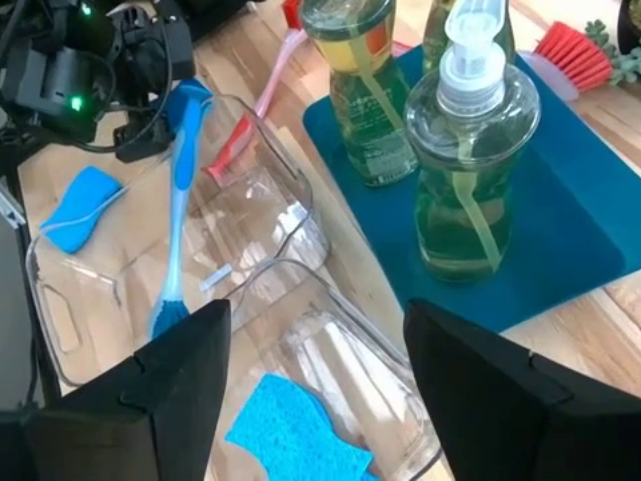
**Question:** Which side of the image, left or right, is farther from the soap bottle at 472,104?
**Answer:** left

**Question:** Suppose the picture is rotated 270 degrees clockwise. Is the soap bottle at 472,104 then in the bottom or top half?
**Answer:** top

